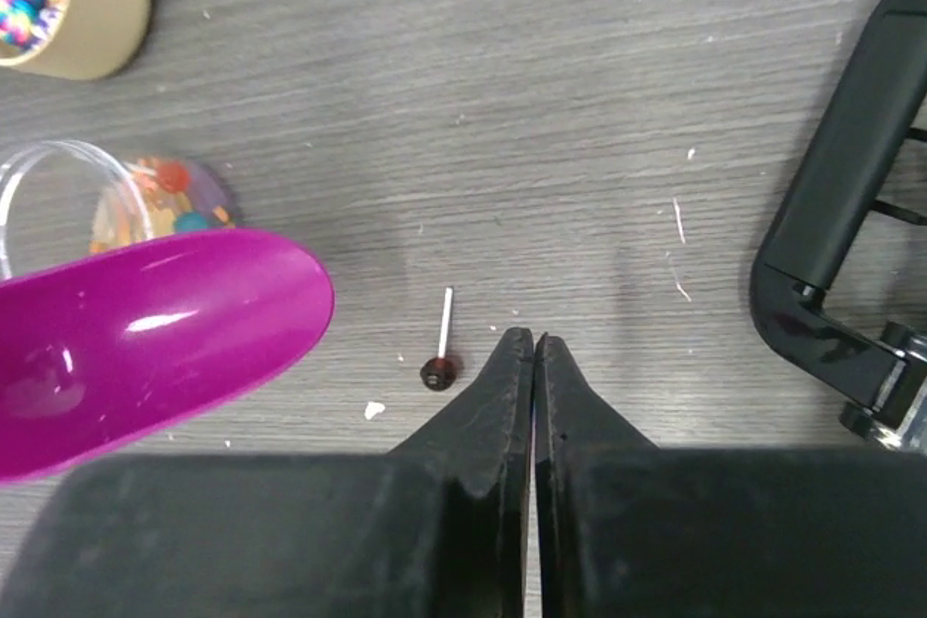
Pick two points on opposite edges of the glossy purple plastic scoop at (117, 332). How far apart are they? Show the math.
True size ≈ 5.6 cm
Edges: (96, 255), (145, 433)
Size in the image = √((145 − 96)² + (433 − 255)²) = 185 px
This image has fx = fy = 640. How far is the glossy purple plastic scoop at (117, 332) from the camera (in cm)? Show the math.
Distance = focal length × true size ÷ size in the image = 640 × 5.6 ÷ 185 = 19.4 cm
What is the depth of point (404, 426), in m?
0.275
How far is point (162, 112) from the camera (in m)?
0.302
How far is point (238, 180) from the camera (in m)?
0.292
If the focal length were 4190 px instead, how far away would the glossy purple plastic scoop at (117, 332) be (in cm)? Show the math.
Distance = focal length × true size ÷ size in the image = 4190 × 5.6 ÷ 185 = 126.8 cm
